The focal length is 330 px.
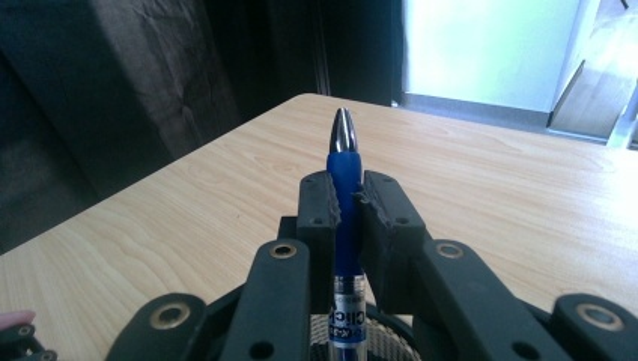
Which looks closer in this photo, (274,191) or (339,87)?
(274,191)

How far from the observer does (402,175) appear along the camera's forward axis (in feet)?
1.17

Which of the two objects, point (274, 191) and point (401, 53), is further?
point (401, 53)

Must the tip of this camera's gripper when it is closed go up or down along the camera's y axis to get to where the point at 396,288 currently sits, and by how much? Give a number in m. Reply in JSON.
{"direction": "down", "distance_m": 0.017}

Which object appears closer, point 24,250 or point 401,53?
point 24,250

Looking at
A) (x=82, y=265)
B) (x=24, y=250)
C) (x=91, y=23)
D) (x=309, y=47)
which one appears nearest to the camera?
(x=82, y=265)

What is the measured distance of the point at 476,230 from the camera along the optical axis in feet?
0.90

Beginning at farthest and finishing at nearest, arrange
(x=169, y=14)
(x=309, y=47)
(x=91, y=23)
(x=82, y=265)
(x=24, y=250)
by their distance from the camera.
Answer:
1. (x=309, y=47)
2. (x=169, y=14)
3. (x=91, y=23)
4. (x=24, y=250)
5. (x=82, y=265)

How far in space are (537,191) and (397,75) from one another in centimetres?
166.9

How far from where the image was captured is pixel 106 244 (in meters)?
0.34

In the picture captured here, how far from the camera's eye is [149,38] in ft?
3.32

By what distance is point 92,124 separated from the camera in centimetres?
97.2

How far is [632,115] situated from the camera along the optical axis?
4.425 feet

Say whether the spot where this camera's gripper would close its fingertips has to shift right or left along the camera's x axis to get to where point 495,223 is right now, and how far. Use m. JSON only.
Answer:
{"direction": "right", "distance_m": 0.144}

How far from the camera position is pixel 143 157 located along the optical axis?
3.641 feet

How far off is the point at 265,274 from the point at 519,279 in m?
0.23

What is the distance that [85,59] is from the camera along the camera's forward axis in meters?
0.91

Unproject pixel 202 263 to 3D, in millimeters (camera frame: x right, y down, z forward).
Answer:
(-104, 75, 294)

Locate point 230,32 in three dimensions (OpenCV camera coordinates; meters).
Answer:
(-0.323, -0.556, 1.213)

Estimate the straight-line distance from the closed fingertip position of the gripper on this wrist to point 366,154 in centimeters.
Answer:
29.6

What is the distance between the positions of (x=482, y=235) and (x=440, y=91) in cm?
166.2

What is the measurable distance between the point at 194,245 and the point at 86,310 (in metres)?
0.10

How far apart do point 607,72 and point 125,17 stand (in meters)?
2.43

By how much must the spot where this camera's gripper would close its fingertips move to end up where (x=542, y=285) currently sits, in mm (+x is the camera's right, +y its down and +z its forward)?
(147, 64, 113)

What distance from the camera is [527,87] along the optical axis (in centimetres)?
149.0

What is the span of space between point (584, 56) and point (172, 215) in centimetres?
264.6

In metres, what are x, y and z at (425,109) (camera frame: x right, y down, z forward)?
(0.605, -0.407, 1.835)
